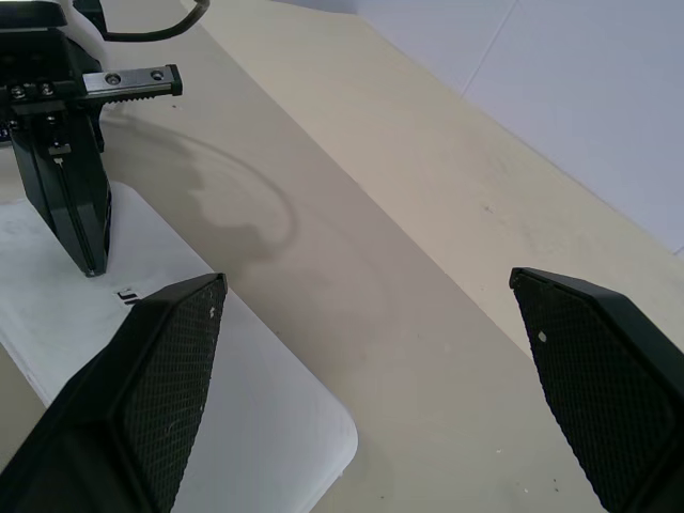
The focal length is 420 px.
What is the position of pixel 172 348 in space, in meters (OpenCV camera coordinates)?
(-0.027, 0.015, 0.070)

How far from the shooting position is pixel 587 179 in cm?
52.8

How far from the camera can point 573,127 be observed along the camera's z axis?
0.52 metres

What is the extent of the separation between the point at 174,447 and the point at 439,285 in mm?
265

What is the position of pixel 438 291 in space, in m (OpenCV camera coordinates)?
(0.075, 0.026, 0.309)

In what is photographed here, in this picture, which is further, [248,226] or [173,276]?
[248,226]

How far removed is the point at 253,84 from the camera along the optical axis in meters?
0.44

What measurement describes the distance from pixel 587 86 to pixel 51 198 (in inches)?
21.87

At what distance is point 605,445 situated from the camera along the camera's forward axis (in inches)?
2.65

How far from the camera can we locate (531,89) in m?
0.55

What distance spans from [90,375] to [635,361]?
0.261ft

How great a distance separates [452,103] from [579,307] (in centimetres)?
62.4

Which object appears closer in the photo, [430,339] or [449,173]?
[430,339]

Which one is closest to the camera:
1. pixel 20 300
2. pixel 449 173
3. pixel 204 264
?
pixel 20 300

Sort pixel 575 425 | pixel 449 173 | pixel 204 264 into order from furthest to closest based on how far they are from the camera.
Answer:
pixel 449 173
pixel 204 264
pixel 575 425

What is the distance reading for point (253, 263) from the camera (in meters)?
0.26

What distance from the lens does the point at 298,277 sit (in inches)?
10.44

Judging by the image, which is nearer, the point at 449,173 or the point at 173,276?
the point at 173,276

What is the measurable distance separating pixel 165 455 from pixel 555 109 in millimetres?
596

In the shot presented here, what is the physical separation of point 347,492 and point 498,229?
11.77 inches

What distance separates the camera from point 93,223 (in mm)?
195

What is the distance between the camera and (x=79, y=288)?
18.9 centimetres

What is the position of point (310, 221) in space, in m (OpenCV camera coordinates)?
(-0.020, -0.026, 0.315)
